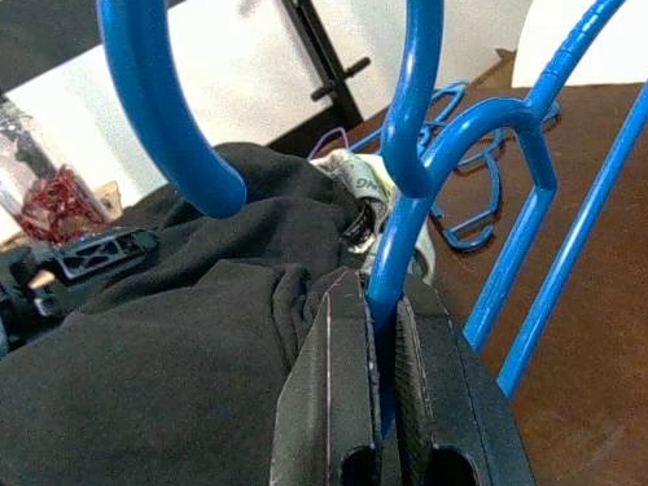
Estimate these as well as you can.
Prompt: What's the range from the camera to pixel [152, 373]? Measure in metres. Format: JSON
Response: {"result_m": 0.191}

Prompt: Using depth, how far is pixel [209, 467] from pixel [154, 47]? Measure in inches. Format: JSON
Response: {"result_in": 6.0}

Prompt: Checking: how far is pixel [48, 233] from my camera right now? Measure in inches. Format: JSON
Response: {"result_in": 27.8}

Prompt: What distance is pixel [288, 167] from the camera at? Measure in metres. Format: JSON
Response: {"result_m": 0.370}

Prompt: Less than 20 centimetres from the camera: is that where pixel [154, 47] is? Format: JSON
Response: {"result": true}

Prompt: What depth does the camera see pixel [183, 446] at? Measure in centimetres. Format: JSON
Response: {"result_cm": 18.0}

